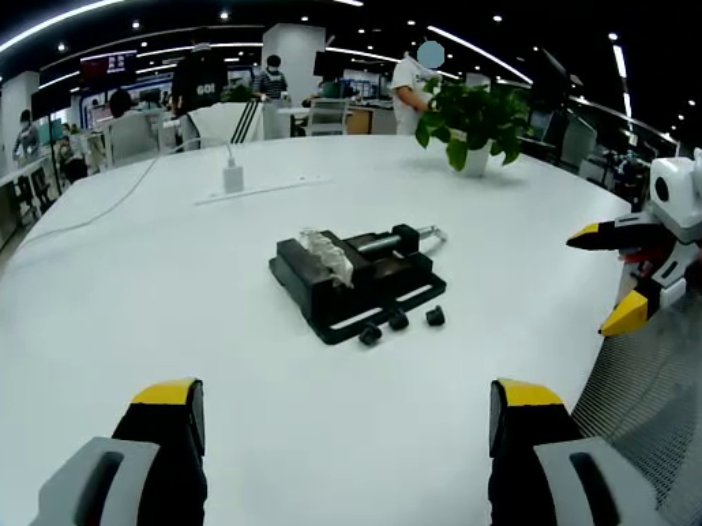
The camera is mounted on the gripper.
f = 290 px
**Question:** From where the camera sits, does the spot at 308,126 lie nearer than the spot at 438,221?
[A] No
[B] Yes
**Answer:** A

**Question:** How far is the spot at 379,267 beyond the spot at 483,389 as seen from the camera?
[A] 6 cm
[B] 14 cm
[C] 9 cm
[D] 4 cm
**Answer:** C

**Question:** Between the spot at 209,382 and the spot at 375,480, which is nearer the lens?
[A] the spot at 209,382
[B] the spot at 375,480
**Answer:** B

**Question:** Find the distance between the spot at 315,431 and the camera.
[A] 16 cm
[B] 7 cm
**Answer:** A

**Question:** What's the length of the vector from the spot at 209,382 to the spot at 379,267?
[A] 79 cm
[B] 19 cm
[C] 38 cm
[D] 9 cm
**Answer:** B

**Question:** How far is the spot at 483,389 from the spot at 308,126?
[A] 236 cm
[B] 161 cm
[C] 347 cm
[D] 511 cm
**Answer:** C

